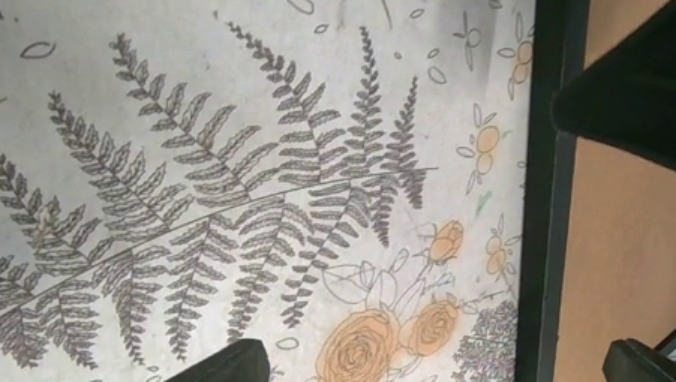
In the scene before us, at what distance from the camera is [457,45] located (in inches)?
9.03

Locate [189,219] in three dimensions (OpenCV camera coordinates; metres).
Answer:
(-0.040, 0.008, 0.188)

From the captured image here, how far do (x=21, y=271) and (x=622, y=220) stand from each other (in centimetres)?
28.2

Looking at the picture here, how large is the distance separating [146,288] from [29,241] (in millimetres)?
32

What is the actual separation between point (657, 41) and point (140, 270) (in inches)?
6.36

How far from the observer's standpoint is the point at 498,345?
306 mm

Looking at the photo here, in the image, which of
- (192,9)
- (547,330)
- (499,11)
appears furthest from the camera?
(547,330)

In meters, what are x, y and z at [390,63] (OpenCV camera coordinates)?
(0.018, -0.041, 0.214)

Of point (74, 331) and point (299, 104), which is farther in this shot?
point (299, 104)

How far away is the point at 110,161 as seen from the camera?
0.171m

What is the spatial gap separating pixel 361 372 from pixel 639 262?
0.207 meters

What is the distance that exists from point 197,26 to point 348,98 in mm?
52

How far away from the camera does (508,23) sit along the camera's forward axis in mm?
241

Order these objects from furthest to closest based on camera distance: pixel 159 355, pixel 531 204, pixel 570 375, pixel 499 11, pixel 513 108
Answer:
pixel 570 375
pixel 531 204
pixel 513 108
pixel 499 11
pixel 159 355

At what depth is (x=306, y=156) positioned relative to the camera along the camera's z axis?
0.205 meters

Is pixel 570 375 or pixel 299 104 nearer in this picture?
pixel 299 104

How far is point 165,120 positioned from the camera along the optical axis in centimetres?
17.6

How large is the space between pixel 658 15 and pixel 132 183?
0.154 metres

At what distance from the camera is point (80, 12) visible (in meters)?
0.158

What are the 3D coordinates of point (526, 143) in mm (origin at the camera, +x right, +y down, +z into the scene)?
(81, -21, 271)

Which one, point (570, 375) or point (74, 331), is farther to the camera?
point (570, 375)

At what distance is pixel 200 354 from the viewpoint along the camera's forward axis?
203 mm

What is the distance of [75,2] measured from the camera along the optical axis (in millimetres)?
157
